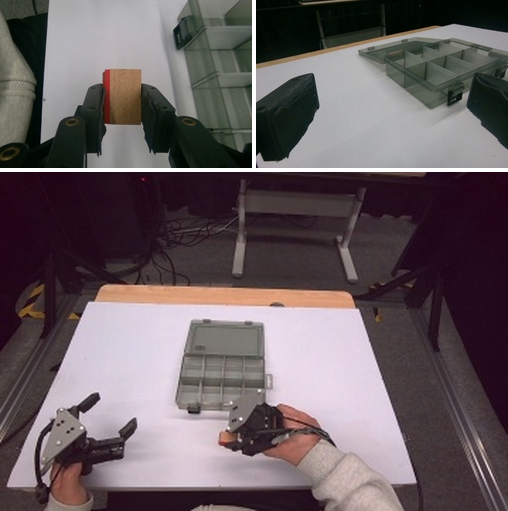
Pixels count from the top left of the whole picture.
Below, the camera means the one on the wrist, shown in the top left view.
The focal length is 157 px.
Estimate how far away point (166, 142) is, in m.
0.075
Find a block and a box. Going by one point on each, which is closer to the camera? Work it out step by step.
Block: pixel (123, 104), depth ≈ 8.5 cm
Box: pixel (230, 54), depth ≈ 19.0 cm
Depths: 8.5 < 19.0
Answer: block
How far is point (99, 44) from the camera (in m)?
0.187
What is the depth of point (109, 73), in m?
0.085
